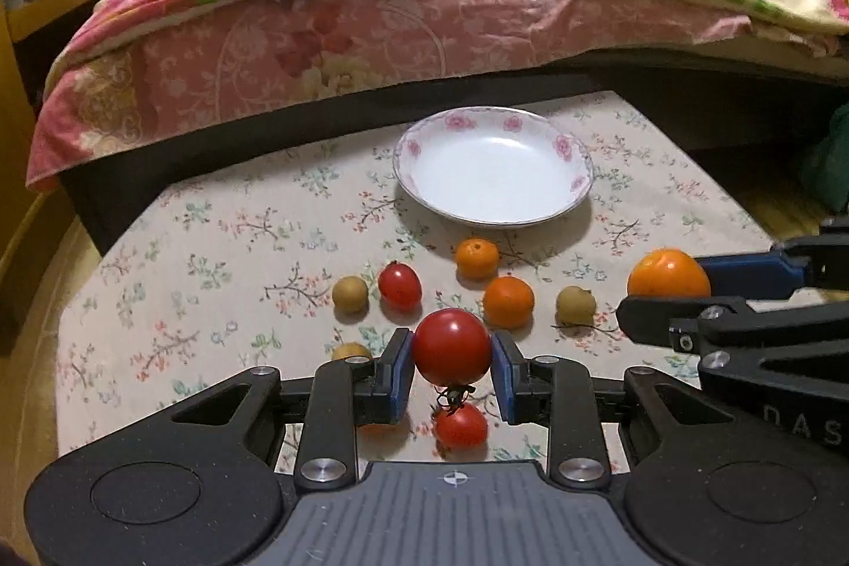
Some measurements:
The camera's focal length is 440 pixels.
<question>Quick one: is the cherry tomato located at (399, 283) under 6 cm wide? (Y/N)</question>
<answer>Y</answer>
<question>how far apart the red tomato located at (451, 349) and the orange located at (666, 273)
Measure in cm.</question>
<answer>8.3 cm</answer>
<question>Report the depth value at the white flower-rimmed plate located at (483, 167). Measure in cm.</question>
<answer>42.8 cm</answer>
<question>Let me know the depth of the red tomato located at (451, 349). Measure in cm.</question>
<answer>14.2 cm</answer>
